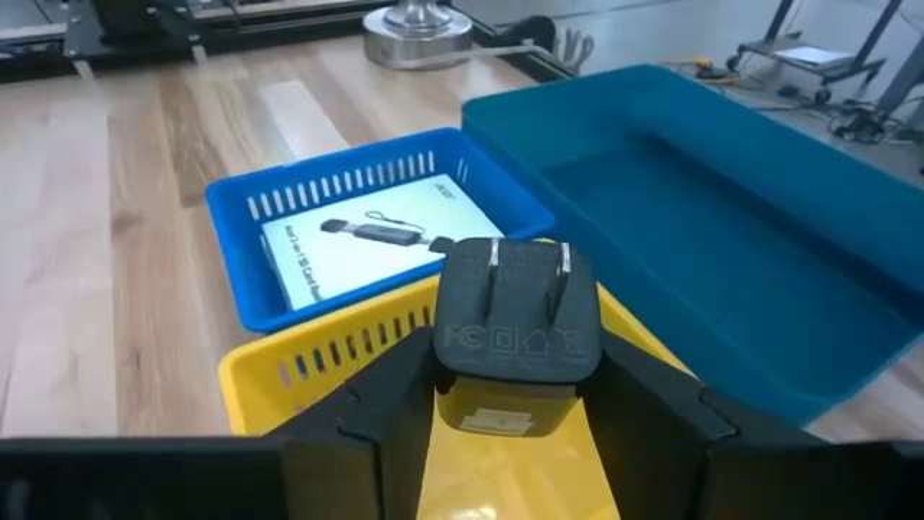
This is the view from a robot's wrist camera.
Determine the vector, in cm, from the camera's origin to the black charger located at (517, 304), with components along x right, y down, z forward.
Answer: (1.1, 0.8, 9.3)
